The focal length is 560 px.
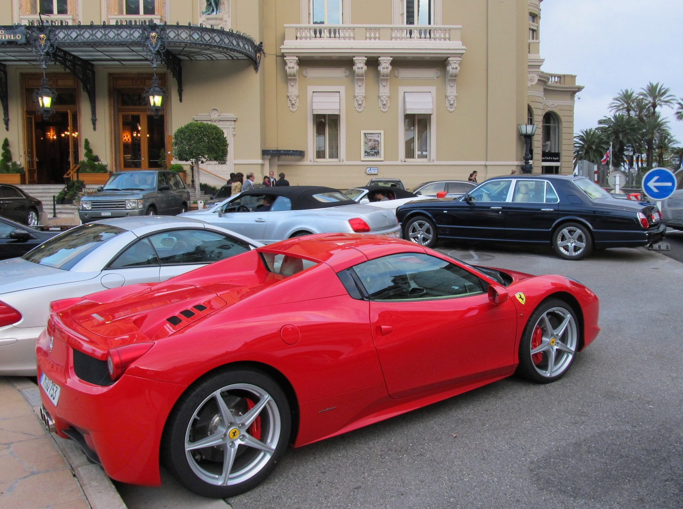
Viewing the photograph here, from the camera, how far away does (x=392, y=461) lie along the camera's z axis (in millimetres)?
3449

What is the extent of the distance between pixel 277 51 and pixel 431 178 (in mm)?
9293

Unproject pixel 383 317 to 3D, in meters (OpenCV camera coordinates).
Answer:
(0.27, 0.40, 3.59)

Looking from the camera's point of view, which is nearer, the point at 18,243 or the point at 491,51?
the point at 18,243

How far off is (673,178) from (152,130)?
854 inches

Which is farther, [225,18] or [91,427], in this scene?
[225,18]

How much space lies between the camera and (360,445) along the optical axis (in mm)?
3662

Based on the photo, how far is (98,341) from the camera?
302 cm

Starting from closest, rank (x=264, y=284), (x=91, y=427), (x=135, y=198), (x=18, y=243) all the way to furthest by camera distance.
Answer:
(x=91, y=427), (x=264, y=284), (x=18, y=243), (x=135, y=198)

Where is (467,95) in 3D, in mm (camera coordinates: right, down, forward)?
(5942, -7480, 26609)

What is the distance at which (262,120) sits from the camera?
25.8 m

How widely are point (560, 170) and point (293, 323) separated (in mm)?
39709

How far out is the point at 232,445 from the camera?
307 cm

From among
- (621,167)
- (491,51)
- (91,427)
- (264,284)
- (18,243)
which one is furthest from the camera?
(621,167)

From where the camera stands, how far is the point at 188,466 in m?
2.94

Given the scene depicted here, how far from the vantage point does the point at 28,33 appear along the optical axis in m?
21.3

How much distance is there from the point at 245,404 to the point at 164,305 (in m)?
0.83

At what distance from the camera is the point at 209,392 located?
9.65 ft

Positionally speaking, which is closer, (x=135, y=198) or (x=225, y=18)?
(x=135, y=198)

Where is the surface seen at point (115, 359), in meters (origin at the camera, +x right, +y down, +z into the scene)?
(-1.12, 0.52, 2.80)

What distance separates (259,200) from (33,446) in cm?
698

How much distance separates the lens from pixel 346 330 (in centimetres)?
340

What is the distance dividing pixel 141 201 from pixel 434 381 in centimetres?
1271
